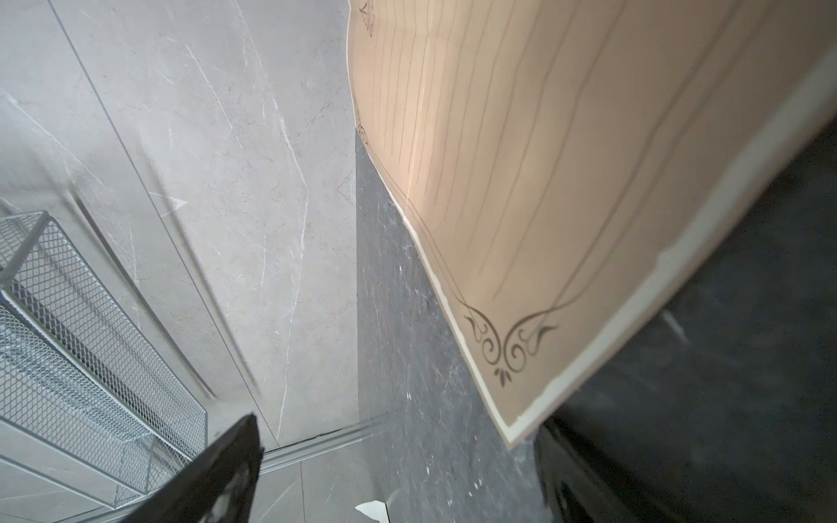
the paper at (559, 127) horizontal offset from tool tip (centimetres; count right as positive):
+4.3
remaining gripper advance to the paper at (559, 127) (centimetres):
2.0
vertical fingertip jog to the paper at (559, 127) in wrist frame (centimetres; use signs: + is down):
-8.2
